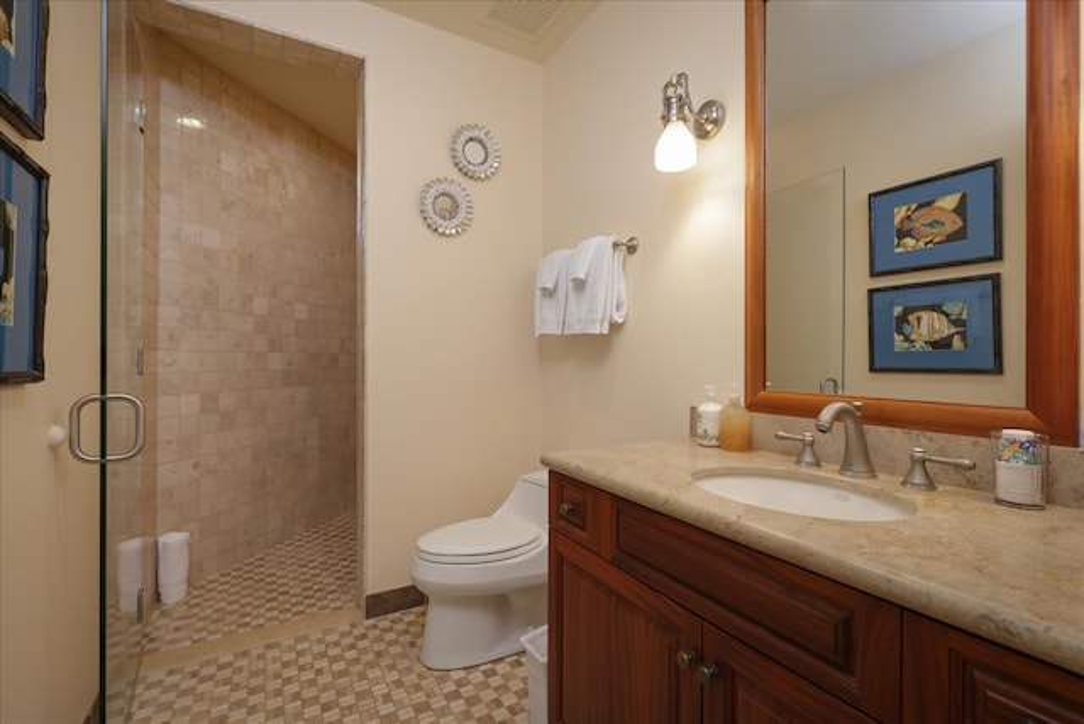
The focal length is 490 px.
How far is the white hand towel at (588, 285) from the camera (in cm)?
180.3
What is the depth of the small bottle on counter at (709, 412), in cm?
132.8
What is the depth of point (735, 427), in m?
1.28
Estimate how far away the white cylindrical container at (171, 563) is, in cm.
211.1
